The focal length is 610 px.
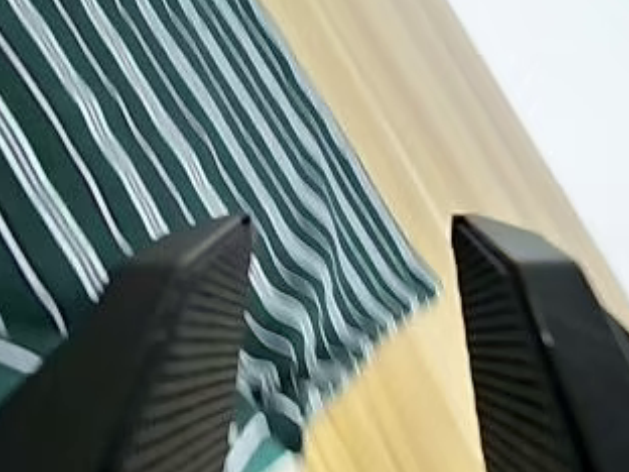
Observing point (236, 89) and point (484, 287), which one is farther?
point (236, 89)

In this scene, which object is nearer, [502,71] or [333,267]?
[333,267]

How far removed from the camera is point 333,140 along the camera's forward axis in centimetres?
38.7

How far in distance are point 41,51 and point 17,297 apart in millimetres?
107

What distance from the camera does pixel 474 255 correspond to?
0.289ft

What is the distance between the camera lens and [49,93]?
233 millimetres

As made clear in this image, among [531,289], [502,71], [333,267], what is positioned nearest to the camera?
[531,289]

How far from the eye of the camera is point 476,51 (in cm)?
68.5

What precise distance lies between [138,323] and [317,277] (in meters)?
0.247

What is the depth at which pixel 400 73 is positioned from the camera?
1.710 ft

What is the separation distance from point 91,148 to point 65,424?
0.193 m

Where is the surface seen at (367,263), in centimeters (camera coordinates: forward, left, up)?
(35.5, -3.1, -1.5)

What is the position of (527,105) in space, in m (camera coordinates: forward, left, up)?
(0.690, -0.239, 0.147)

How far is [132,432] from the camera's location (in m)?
0.064

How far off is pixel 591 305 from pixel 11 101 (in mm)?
212

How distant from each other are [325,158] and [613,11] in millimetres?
442

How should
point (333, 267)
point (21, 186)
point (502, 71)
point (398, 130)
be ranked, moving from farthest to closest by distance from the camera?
point (502, 71) → point (398, 130) → point (333, 267) → point (21, 186)

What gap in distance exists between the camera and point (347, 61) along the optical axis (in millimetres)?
454

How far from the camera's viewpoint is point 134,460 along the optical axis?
65 mm

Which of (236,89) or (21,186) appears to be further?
(236,89)

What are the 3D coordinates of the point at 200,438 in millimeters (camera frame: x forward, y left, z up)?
(81, 15, -26)

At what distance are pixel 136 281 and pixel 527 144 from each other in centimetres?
66.4

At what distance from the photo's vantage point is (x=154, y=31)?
30.1 centimetres
